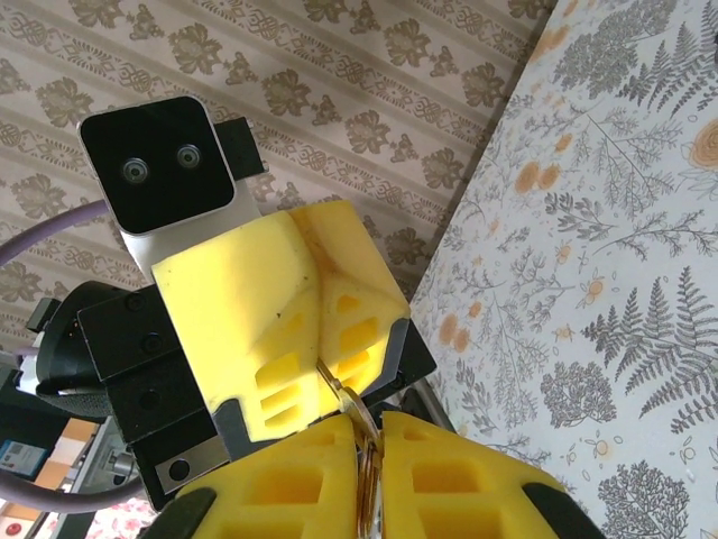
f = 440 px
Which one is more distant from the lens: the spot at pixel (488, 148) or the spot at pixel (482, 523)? spot at pixel (488, 148)
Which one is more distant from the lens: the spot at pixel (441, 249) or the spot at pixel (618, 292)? spot at pixel (441, 249)
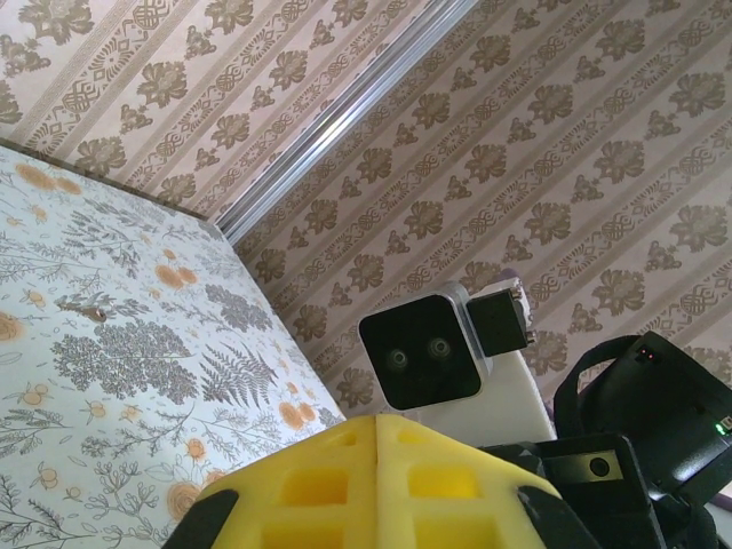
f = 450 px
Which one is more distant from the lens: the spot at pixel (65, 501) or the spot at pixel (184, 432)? spot at pixel (184, 432)
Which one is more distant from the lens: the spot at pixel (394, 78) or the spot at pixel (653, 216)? spot at pixel (394, 78)
